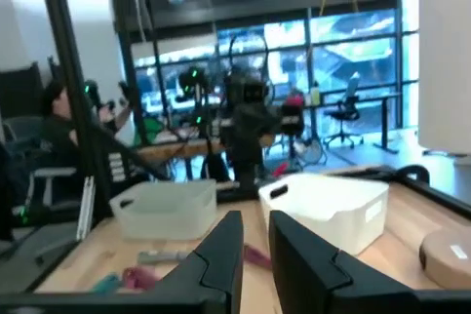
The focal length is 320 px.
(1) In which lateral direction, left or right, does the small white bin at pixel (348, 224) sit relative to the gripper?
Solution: Right.
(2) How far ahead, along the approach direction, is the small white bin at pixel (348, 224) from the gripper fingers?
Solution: 30.7 centimetres.
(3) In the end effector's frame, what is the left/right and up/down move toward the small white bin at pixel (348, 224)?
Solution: Right 15.8 centimetres / down 17.4 centimetres.
